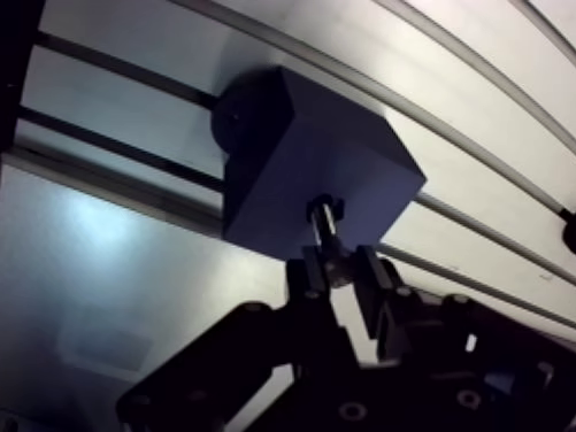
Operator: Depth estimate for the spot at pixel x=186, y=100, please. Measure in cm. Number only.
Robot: 24.3
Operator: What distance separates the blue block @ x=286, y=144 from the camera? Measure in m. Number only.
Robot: 0.188
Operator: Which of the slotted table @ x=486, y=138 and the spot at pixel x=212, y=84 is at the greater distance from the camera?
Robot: slotted table @ x=486, y=138
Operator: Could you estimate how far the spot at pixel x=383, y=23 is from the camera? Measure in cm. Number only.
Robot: 22.5
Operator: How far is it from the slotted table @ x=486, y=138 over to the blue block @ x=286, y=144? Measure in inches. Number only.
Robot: 6.5
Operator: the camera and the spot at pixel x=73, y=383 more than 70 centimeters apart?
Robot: no
